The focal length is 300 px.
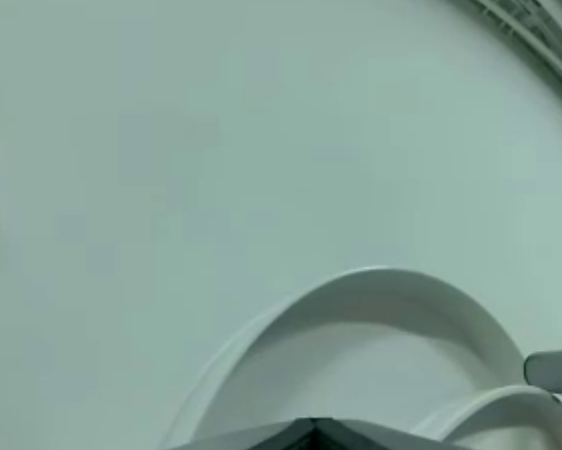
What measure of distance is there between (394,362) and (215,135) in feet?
1.338

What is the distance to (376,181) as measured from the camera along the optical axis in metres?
0.545

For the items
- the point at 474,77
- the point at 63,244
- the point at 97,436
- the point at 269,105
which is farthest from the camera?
the point at 474,77

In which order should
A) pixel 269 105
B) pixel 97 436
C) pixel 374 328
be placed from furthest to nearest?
1. pixel 269 105
2. pixel 97 436
3. pixel 374 328

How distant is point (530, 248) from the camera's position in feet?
2.189

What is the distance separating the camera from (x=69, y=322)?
0.970ft

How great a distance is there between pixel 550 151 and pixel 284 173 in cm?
119.2

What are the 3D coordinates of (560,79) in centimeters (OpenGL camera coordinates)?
(174.2, 101.1, -144.0)

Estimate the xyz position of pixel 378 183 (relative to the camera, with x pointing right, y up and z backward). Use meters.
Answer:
(0.177, 0.078, -0.544)

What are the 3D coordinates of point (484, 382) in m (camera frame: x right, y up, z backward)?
(0.182, -0.137, -0.214)

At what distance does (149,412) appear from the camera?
11.26 inches

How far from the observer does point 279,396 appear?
149 mm

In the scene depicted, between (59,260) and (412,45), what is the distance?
100.2 cm

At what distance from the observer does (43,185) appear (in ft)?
1.158

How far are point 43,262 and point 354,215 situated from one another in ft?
1.460

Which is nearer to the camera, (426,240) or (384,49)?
(426,240)

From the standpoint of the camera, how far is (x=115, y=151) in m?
0.408

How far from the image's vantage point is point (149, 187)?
0.399m

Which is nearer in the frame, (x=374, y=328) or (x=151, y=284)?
(x=374, y=328)

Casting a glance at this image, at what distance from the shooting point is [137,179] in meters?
0.398

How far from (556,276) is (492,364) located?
76.8 centimetres

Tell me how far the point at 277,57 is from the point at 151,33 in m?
0.246

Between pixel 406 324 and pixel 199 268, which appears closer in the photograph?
pixel 406 324
